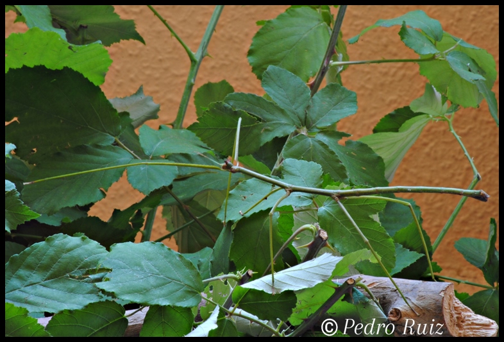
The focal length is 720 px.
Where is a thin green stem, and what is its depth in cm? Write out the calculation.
Pixel: (463, 199)
Edges: (432, 272), (454, 113)
Apparent size = sqrt((454 - 432)^2 + (272 - 113)^2) = 161 px
Actual size ≈ 8.7 cm
Depth = focal length * actual size / apparent size = 720 * 8.7 / 161 = 38.9 cm
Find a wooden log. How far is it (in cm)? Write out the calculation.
Pixel: (427, 308)
Edges: (337, 281), (496, 332)
Apparent size = sqrt((496 - 337)^2 + (332 - 281)^2) = 167 px
Actual size ≈ 6.2 cm
Depth = focal length * actual size / apparent size = 720 * 6.2 / 167 = 26.7 cm
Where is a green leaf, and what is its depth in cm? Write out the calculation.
Pixel: (55, 111)
Edges: (5, 102), (119, 123)
Apparent size = sqrt((119 - 5)^2 + (123 - 102)^2) = 116 px
Actual size ≈ 5.3 cm
Depth = focal length * actual size / apparent size = 720 * 5.3 / 116 = 32.9 cm
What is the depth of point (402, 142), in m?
0.401
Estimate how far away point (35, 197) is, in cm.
32.8
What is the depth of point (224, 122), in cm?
33.4
